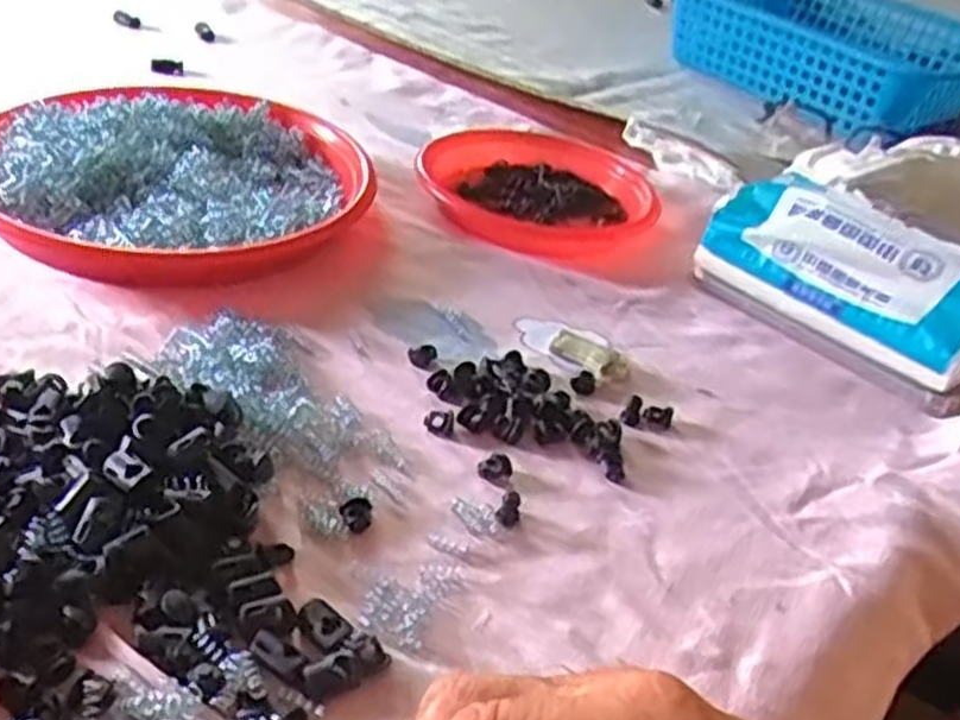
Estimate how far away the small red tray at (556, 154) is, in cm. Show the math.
Edges: (415, 163), (659, 218)
True size ≈ 18.2 cm
Apparent size = sqrt((659 - 415)^2 + (218 - 163)^2) = 250 px
Focal length ≈ 930 px
Distance = focal length * true size / apparent size = 930 * 18.2 / 250 = 67.7 cm
